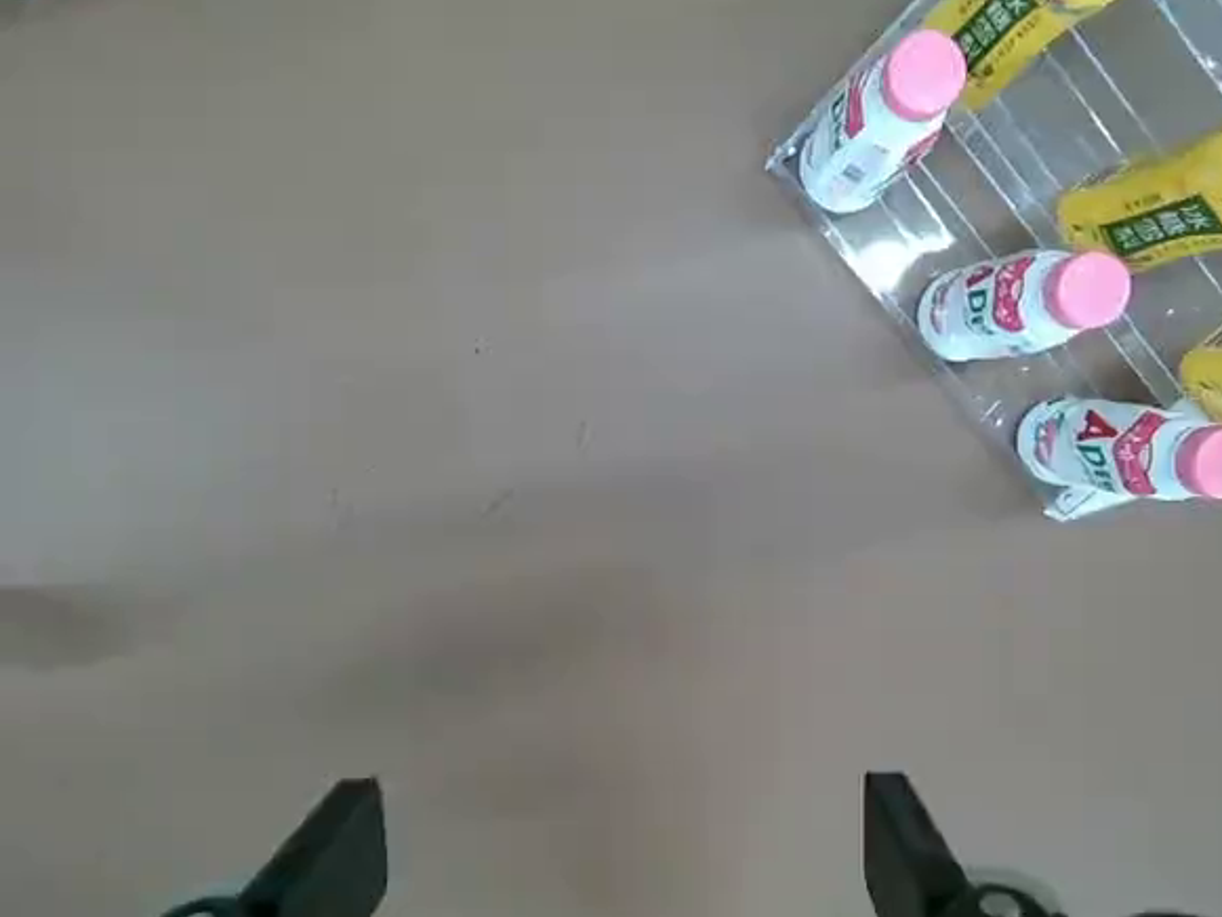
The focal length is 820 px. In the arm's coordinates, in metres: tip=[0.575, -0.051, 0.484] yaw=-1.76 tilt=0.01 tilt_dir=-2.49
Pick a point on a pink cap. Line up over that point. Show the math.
Pink cap: pixel (922, 70)
Where the gripper would land: (660, 490)
Error right in the picture ~ 0.134 m
Error up in the picture ~ 0.230 m
Picture right, in the arm's axes = (cos(yaw), sin(yaw)) = (cos(-1.76), sin(-1.76)) = (-0.188, -0.982)
Picture up, in the arm's axes = (-sin(yaw), cos(yaw)) = (0.982, -0.188)
Move = error right * picture right + error up * picture up = 0.134 * (-0.188, -0.982) + 0.230 * (0.982, -0.188) = (0.201, -0.175) m
New position = tip + move = (0.575, -0.051) + (0.201, -0.175) = (0.776, -0.226) m
Length of the move = sqrt(0.201**2 + (-0.175)**2) = 0.267 m
Already lined up (within 0.02 m)? 0.267 >= 0.02, so no
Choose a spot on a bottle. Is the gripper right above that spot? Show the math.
Bottle: pixel (880, 123)
Where the gripper would land: (660, 490)
Error right in the picture ~ 0.121 m
Error up in the picture ~ 0.215 m
Picture right, in the arm's axes = (cos(yaw), sin(yaw)) = (cos(-1.76), sin(-1.76)) = (-0.188, -0.982)
Picture up, in the arm's axes = (-sin(yaw), cos(yaw)) = (0.982, -0.188)
Move = error right * picture right + error up * picture up = 0.121 * (-0.188, -0.982) + 0.215 * (0.982, -0.188) = (0.188, -0.159) m
New position = tip + move = (0.575, -0.051) + (0.188, -0.159) = (0.763, -0.210) m
Length of the move = sqrt(0.188**2 + (-0.159)**2) = 0.246 m
Lined up (within 0.02 m)? 0.246 >= 0.02, so no
